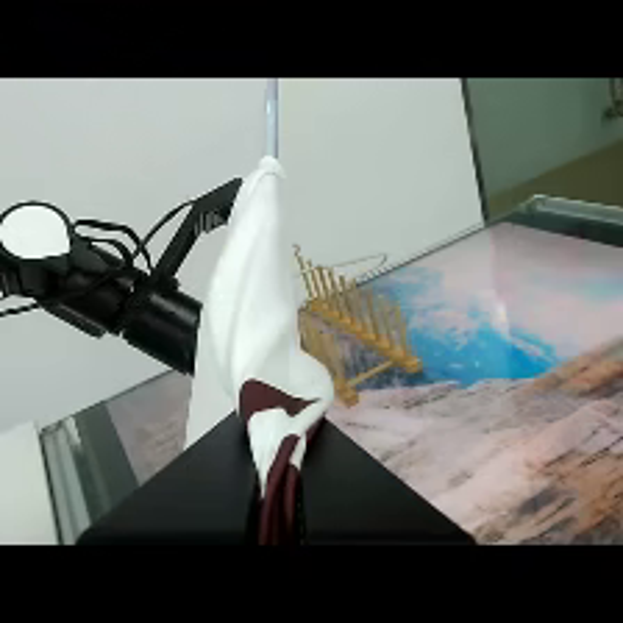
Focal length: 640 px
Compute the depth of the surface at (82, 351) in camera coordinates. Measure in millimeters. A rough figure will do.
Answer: 1069
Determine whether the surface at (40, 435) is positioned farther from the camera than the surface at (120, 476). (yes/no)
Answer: Yes
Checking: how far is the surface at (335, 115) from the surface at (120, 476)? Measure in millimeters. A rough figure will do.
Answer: 703
